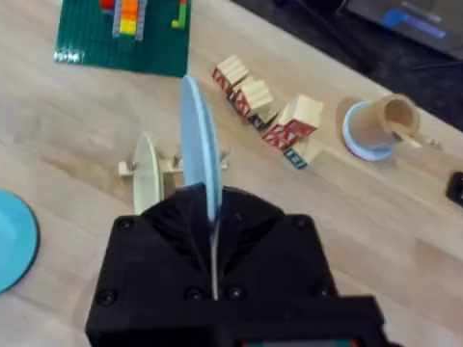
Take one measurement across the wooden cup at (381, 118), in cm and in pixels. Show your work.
True size ≈ 5.5 cm
Opposite edges: (374, 101), (393, 143)
Size in pixels = √((393 − 374)² + (143 − 101)²) = 46 px
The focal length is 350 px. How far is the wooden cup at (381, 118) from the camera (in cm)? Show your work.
Distance from the camera = focal length × true size ÷ size in pixels = 350 × 5.5 ÷ 46 = 41.8 cm
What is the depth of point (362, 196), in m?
0.46
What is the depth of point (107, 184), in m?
0.40
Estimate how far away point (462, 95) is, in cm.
168.2
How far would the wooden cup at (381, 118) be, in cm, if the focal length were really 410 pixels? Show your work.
Distance from the camera = focal length × true size ÷ size in pixels = 410 × 5.5 ÷ 46 = 49.0 cm
